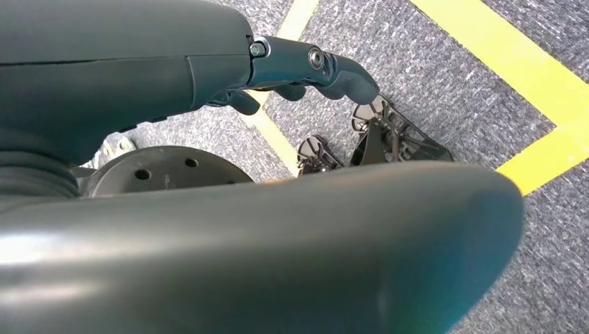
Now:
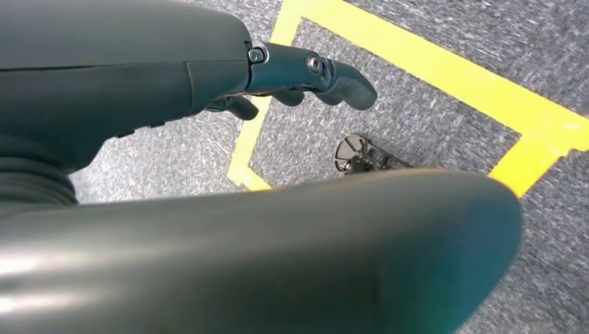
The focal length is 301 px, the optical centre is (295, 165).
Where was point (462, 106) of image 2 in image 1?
[501, 84]
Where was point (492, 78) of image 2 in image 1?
[543, 60]
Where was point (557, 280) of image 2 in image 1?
[546, 274]
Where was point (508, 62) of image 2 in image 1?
[567, 43]
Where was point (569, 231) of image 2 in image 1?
[573, 231]
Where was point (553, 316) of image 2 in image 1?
[531, 304]
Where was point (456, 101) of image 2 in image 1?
[495, 78]
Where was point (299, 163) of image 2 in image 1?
[314, 115]
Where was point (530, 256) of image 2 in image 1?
[526, 248]
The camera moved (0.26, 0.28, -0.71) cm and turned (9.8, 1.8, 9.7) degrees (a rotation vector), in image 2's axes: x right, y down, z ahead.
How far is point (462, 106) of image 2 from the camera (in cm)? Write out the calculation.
Match in image 1: (501, 84)
Lens distortion: small
With the camera's turn undone = (501, 84) rotated by (-9.8, -1.8, -9.7) degrees = (469, 108)
Disparity in x = 469 - 462 = 7 px, too small to triangulate
Depth by eye: about 31.4 cm
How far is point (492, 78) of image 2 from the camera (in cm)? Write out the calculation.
Match in image 1: (543, 60)
Lens distortion: small
With the camera's turn undone = (543, 60) rotated by (-9.8, -1.8, -9.7) degrees = (500, 81)
Disparity in x = 500 - 492 = 8 px, too small to triangulate
Depth by eye: about 29.6 cm
